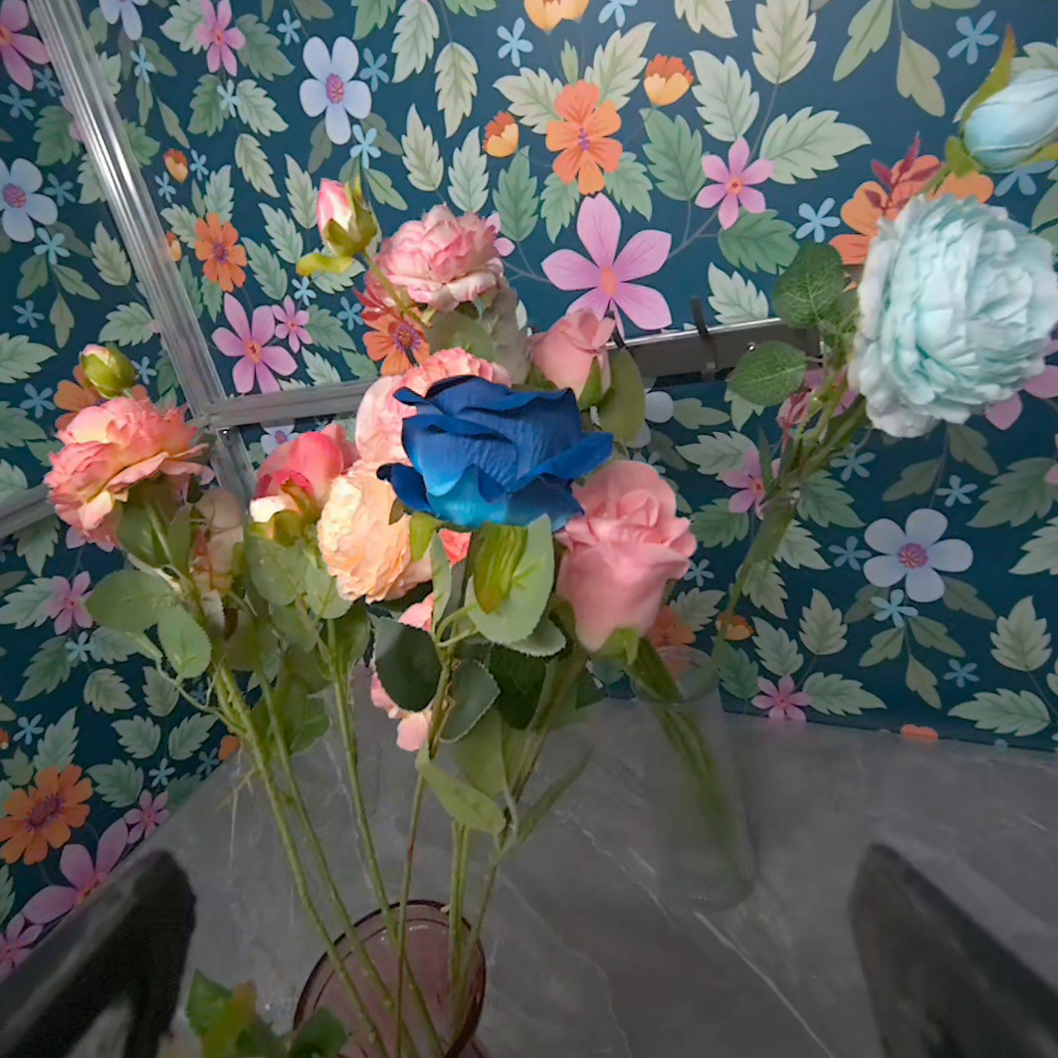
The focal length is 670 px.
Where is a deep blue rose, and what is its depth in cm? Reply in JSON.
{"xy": [490, 456], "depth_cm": 19.0}
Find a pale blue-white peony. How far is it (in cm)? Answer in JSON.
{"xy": [954, 317], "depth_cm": 22.1}
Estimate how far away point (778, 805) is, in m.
0.64
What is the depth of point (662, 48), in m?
0.52
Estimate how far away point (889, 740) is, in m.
0.67
